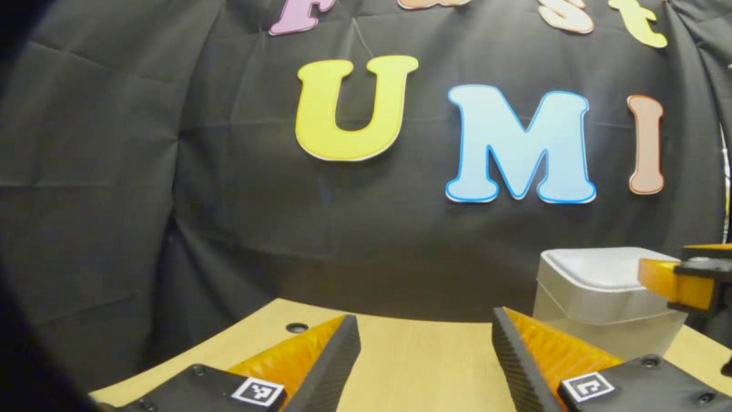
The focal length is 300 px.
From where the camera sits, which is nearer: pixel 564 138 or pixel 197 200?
pixel 564 138

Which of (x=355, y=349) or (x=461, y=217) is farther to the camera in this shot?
(x=461, y=217)

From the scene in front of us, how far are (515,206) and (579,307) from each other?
1.424 ft

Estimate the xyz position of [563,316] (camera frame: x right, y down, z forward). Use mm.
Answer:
(244, 171, 288)

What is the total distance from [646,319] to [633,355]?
69mm

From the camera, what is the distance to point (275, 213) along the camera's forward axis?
0.834 m

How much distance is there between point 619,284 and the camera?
0.754 ft

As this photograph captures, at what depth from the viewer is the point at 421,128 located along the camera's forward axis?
704 millimetres

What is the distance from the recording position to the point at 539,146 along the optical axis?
62.1 centimetres

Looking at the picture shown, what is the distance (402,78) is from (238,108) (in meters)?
0.547

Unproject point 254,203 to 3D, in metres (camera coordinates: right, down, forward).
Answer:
(-0.346, -0.003, 0.852)

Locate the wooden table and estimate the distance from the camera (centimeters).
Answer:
(422, 397), 42.5 centimeters

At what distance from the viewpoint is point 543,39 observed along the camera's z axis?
23.23 inches

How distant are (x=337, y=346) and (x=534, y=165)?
2.280 ft

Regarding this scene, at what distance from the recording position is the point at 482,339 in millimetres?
626

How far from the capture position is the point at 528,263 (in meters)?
0.657

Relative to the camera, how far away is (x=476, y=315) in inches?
28.08

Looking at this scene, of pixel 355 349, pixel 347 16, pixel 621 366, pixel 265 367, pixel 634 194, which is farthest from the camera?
pixel 347 16
